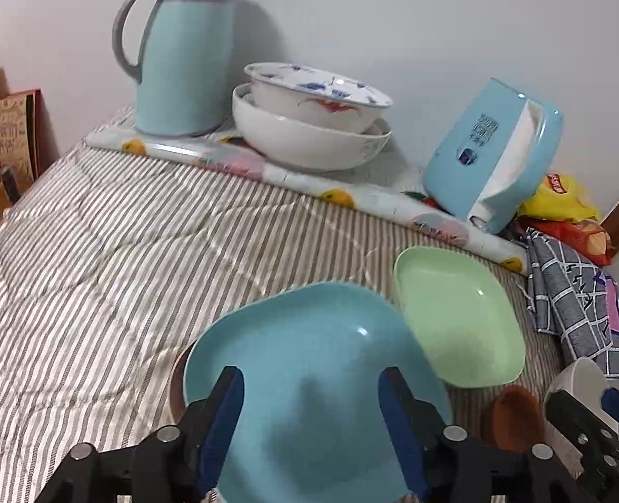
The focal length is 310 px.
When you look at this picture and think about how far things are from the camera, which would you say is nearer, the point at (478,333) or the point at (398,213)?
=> the point at (478,333)
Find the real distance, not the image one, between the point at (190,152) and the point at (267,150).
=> 3.4 inches
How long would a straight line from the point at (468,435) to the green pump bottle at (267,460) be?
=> no green pump bottle in this image
